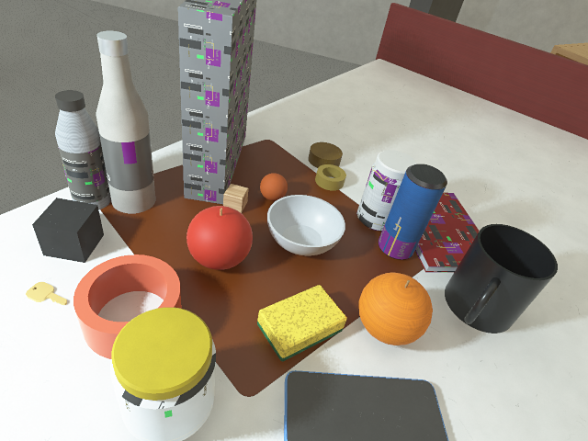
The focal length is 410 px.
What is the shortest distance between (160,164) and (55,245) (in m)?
0.232

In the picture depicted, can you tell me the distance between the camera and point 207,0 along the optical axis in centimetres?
47.8

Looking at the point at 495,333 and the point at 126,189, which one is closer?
the point at 495,333

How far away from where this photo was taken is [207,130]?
53.8 centimetres

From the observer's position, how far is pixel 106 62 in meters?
0.453

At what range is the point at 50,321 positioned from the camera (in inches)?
17.10

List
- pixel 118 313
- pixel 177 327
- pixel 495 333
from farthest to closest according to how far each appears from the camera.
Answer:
pixel 495 333
pixel 118 313
pixel 177 327

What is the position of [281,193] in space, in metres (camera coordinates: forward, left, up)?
(0.622, 0.019, 0.041)

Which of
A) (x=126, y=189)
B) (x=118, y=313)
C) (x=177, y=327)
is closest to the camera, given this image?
(x=177, y=327)

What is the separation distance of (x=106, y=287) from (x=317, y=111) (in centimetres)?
61.4

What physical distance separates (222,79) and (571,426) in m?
0.546

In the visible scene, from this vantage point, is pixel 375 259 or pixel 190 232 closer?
pixel 190 232

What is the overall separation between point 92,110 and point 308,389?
2607mm

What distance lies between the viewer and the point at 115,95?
1.549 feet

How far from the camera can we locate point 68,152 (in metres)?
0.504

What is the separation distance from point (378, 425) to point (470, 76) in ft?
3.316

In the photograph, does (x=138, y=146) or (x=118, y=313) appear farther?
(x=138, y=146)

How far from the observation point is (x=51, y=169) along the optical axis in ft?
6.723

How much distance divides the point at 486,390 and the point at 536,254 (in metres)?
0.179

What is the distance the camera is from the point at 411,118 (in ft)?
3.122

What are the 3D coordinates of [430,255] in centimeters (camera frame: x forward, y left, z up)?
(58.3, -19.5, -5.0)

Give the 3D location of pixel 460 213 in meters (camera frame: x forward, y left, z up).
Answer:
(0.673, -0.274, 0.011)

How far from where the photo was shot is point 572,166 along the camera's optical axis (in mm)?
891
